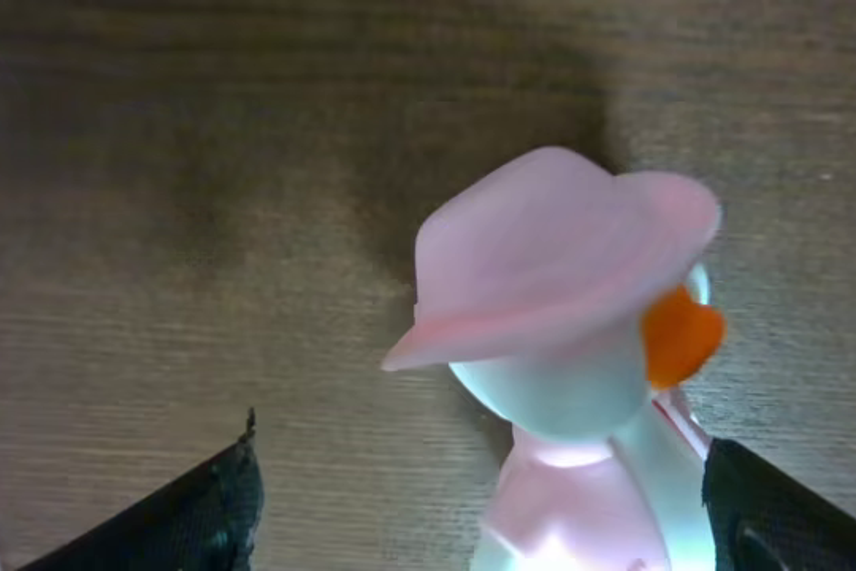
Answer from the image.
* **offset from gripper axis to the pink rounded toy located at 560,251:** Right 16 mm, up 38 mm
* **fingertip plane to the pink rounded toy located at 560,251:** 14 mm
